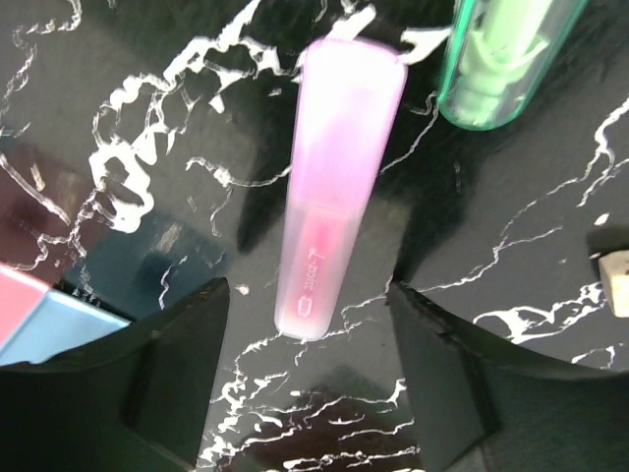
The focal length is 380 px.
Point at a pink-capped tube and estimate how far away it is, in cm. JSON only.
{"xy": [352, 79], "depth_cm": 8.5}
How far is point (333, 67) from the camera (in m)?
0.084
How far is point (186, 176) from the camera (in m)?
0.133
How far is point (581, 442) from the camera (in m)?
0.050
